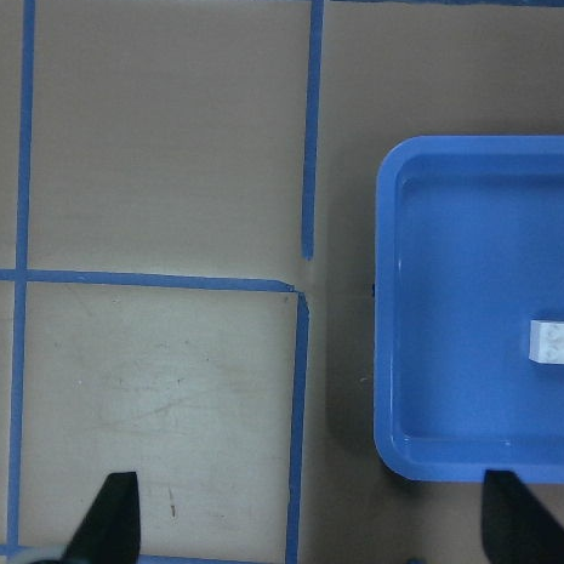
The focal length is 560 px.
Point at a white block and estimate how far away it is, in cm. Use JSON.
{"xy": [556, 340], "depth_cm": 43.8}
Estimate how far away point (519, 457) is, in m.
0.442
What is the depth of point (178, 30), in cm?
46.9
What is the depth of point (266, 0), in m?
0.464
